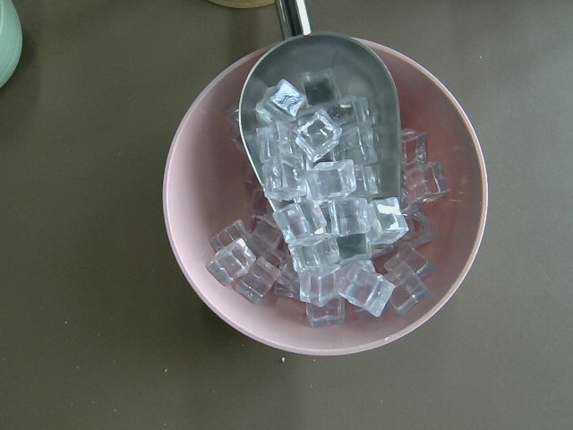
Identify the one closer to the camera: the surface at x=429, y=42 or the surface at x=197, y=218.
The surface at x=197, y=218.

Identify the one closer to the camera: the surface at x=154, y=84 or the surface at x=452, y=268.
The surface at x=452, y=268.

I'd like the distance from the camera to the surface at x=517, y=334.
Approx. 32.7 cm.

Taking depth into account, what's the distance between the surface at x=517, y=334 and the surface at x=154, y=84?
Approx. 37.3 cm.

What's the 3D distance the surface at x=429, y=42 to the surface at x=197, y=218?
Approx. 25.0 cm.

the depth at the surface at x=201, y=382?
Approx. 34.1 cm.

